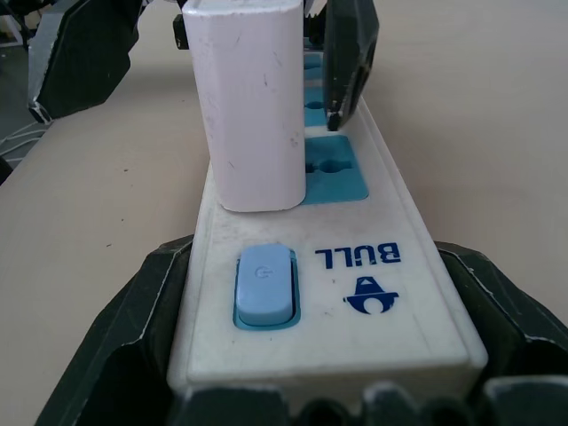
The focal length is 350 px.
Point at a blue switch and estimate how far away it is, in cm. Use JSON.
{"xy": [264, 286], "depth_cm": 7.0}
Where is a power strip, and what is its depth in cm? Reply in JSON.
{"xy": [382, 329], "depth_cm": 6.5}
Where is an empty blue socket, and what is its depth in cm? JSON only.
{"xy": [333, 169], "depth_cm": 10.6}
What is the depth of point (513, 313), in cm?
6.1
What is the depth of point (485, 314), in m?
0.07
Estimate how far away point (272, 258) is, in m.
0.07
